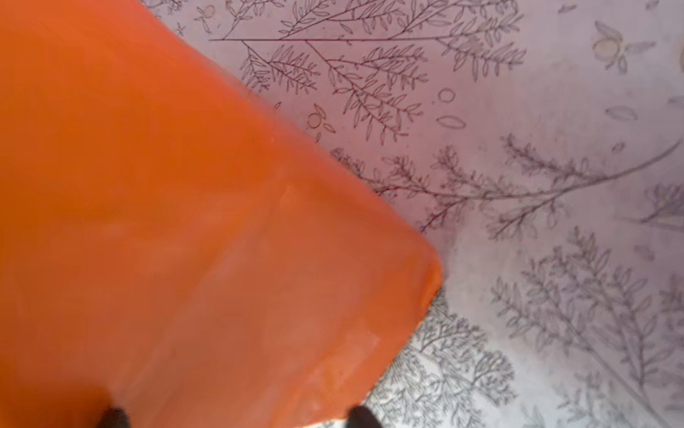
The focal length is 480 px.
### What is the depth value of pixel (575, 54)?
Maybe 200 mm.

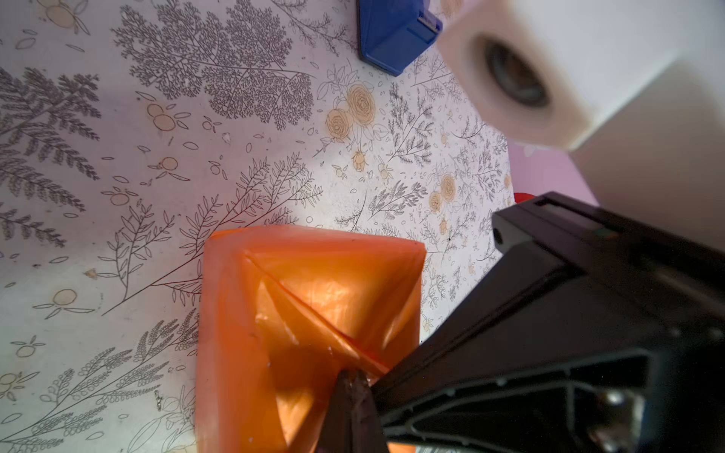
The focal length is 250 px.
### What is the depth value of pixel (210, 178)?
Maybe 181 mm.

